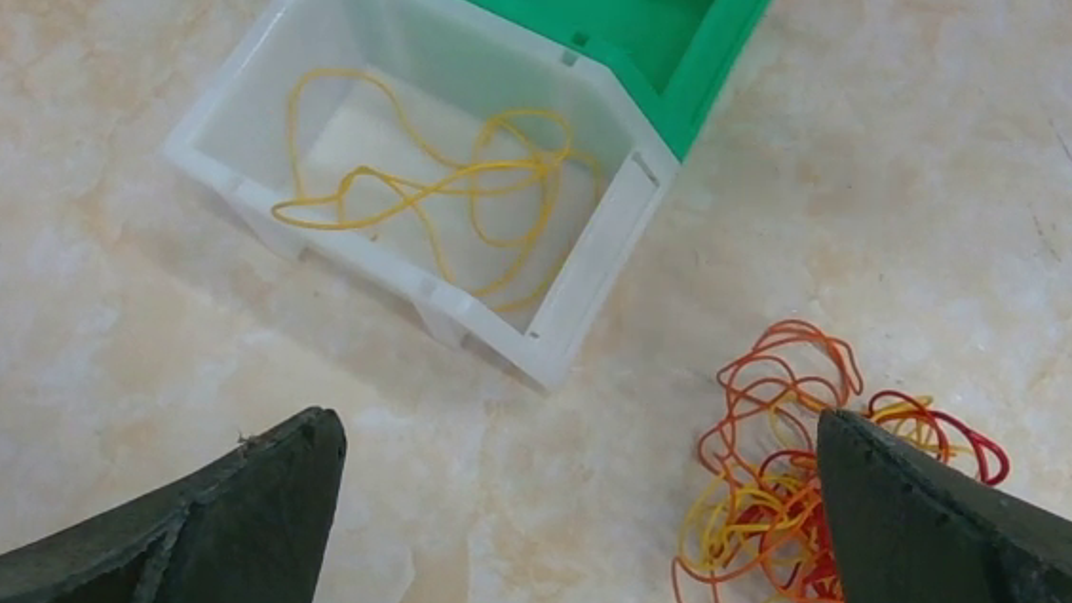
Tell me the distance from the viewpoint to the white bin. Answer in a sentence. The white bin is at a depth of 14.6 inches.
how long is the white bin actually, not in the image
Answer in a sentence. The estimated length of the white bin is 7.2 inches.
